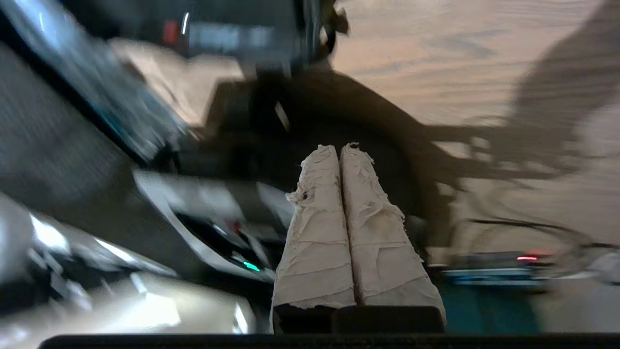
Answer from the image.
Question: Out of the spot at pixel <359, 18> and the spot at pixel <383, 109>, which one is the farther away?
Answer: spot at pixel <383, 109>

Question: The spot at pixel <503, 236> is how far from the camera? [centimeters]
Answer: 69.0

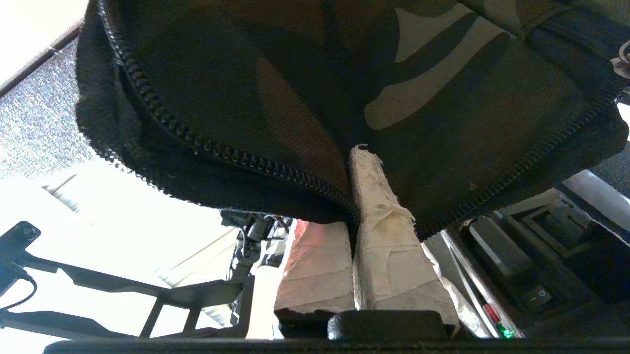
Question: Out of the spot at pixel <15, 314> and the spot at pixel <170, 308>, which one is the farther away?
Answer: spot at pixel <170, 308>

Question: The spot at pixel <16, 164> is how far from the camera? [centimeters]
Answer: 71.8

